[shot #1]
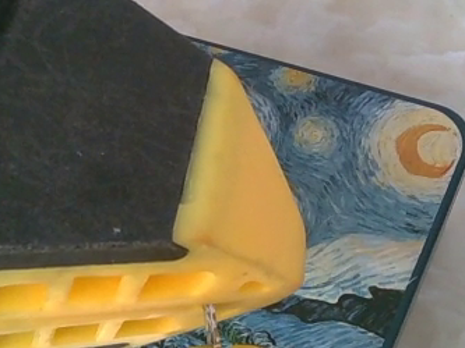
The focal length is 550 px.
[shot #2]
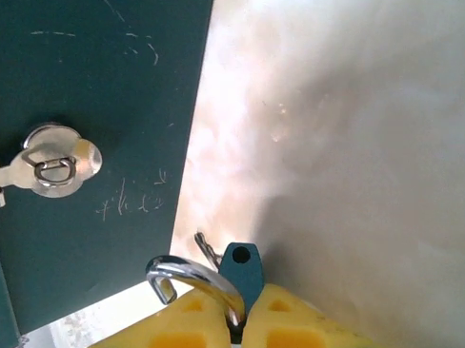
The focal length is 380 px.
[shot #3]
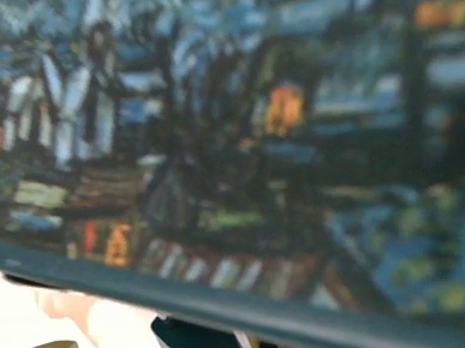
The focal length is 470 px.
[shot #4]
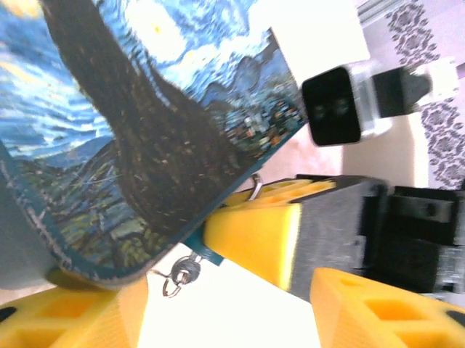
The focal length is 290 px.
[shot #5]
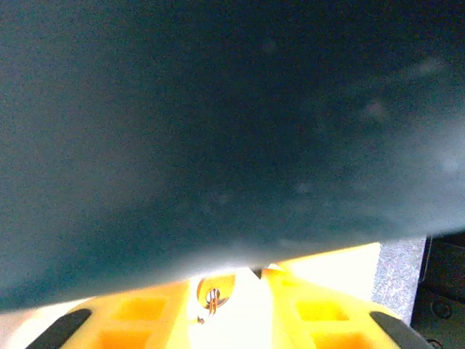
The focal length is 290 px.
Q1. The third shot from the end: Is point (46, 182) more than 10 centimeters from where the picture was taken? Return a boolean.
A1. False

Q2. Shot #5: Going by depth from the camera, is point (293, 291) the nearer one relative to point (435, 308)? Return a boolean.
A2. True

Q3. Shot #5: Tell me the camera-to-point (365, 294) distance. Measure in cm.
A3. 8.4 centimeters

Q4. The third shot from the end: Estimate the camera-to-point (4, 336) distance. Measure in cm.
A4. 17.1 centimeters

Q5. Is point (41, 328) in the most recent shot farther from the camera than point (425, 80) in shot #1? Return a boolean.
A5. False

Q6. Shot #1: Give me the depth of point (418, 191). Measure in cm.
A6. 17.5 centimeters

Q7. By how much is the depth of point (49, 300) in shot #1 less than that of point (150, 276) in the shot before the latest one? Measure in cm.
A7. 8.7 centimeters

